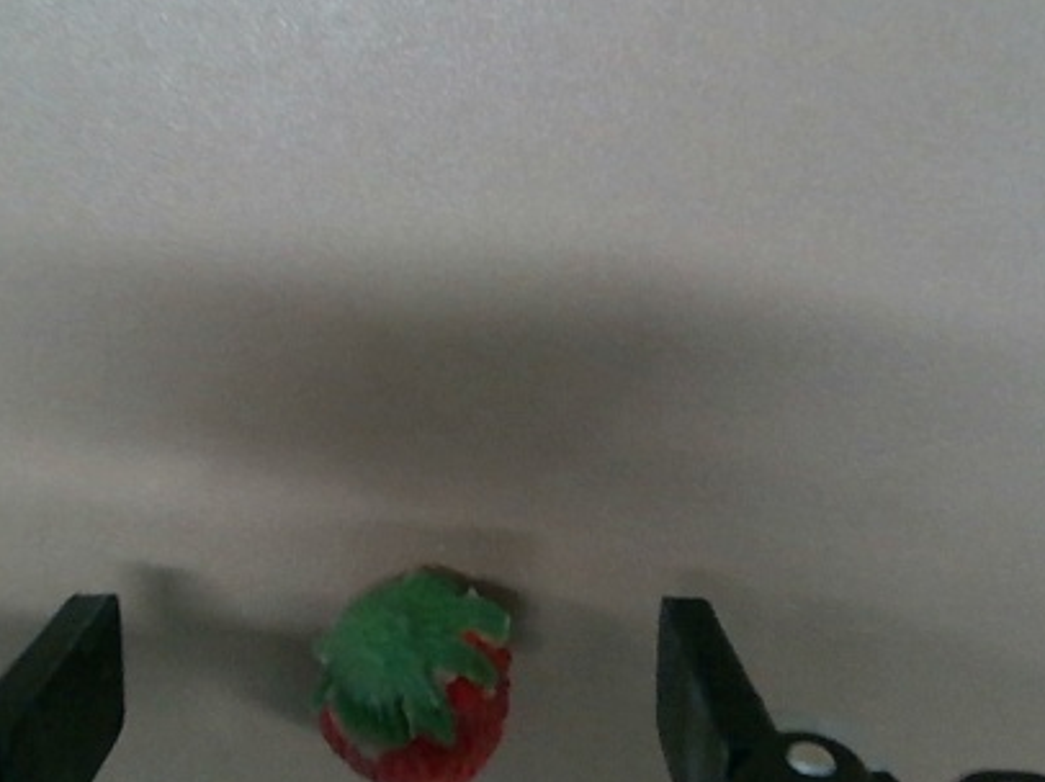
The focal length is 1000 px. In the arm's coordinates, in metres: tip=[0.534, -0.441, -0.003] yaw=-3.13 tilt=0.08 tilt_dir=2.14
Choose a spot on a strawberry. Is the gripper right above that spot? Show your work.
Strawberry: pixel (413, 688)
Where the gripper would land: (390, 627)
Error right in the image ≈ 0.004 m
Error up in the image ≈ -0.001 m
Image right, in the arm's axes = (cos(yaw), sin(yaw)) = (cos(-3.13), sin(-3.13)) = (-1.000, -0.012)
Image up, in the arm's axes = (-sin(yaw), cos(yaw)) = (0.012, -1.000)
Move = error right × image right + error up × image up = 0.004 × (-1.000, -0.012) + (-0.001) × (0.012, -1.000) = (-0.004, 0.001) m
Goal = tip + move = (0.534, -0.441) + (-0.004, 0.001) = (0.530, -0.440) m
Length of the move = √((-0.004)² + 0.001²) = 0.004 m
Lined up (within 0.02 m)? 0.004 < 0.02, so yes
